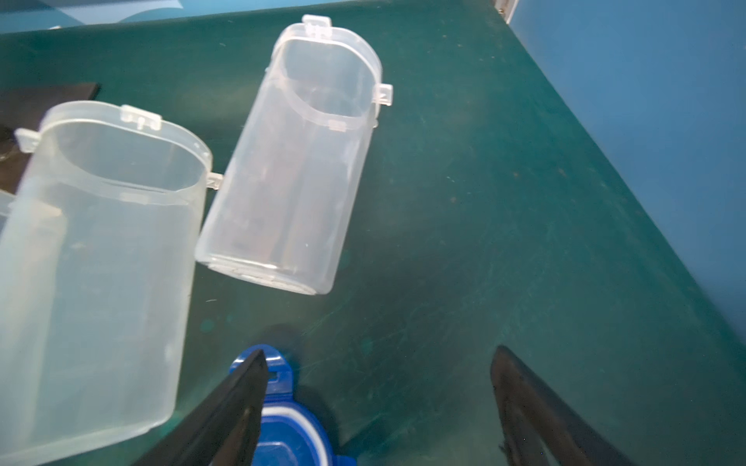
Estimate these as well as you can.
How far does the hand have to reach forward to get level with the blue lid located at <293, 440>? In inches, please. approx. 0.4 inches
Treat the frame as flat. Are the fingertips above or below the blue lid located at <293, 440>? above
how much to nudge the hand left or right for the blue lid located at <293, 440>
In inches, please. left: 1.6 inches
